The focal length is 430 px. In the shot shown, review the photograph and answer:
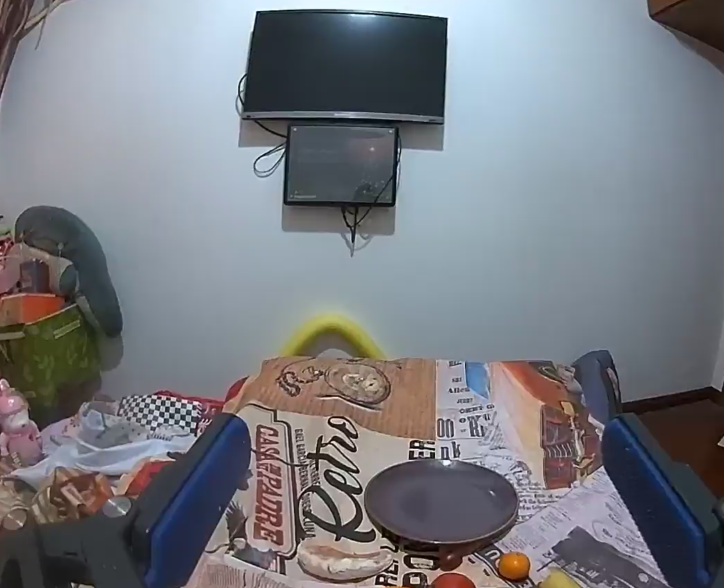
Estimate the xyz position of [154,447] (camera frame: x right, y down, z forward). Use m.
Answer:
(-0.402, 0.282, 0.702)

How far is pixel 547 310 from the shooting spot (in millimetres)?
1627

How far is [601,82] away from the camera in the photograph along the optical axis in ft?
4.765

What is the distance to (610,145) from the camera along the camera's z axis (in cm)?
150.7

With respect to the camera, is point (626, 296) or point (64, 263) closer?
point (64, 263)

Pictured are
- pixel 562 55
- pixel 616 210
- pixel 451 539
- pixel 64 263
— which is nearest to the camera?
pixel 451 539

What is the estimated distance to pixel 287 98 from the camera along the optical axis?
4.476 feet

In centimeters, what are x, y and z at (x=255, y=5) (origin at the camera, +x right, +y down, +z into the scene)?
(-45.9, -110.7, 135.5)

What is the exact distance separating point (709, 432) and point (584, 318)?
36.52 inches

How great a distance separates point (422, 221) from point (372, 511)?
1.219 meters

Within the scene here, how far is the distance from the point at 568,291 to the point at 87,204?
201.1 cm

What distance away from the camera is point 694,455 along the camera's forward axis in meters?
1.338

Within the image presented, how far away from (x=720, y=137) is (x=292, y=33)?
2102 millimetres

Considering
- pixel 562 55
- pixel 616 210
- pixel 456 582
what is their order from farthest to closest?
pixel 616 210
pixel 562 55
pixel 456 582

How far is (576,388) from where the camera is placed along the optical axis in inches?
36.24

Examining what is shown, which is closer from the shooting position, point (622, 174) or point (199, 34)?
point (199, 34)

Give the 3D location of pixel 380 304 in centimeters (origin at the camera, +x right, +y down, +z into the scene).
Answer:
(6.9, 3.8, 158.5)

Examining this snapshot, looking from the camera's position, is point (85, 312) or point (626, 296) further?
point (626, 296)

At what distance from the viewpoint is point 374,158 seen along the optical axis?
4.631 feet

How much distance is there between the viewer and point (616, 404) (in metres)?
1.458

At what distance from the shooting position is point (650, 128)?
4.908 feet

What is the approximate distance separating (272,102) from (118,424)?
1.132 m

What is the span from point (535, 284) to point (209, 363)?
1.326m
